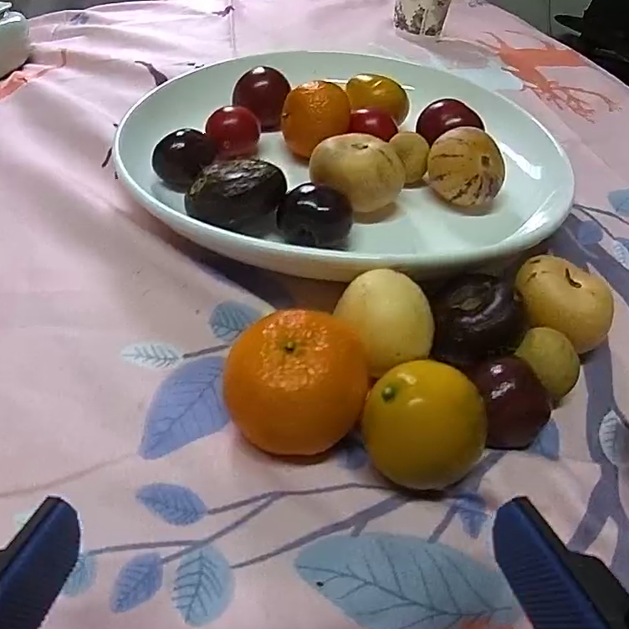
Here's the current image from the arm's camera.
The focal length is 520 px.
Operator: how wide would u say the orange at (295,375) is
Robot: About 44 mm across.
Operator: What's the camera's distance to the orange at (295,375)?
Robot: That's 147 mm.
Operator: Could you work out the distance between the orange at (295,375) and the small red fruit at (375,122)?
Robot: 188 mm
